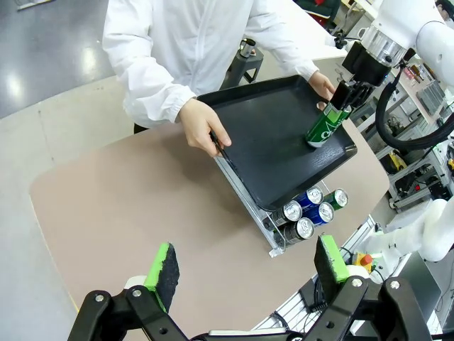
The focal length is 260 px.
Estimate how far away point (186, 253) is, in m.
0.590
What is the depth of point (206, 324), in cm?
53.3
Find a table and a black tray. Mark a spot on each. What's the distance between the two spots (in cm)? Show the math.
Table: at (128, 205), depth ~ 58.8 cm
Black tray: at (270, 142), depth ~ 59.6 cm
Offset in the image plane ~ 37.4 cm
Depth offset = 59.6 - 58.8 = 0.8 cm
Straight-line distance = sqrt(offset in the image plane**2 + depth offset**2) = sqrt(37.4**2 + 0.8**2) = 37.4 cm
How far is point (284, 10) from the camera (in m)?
1.350
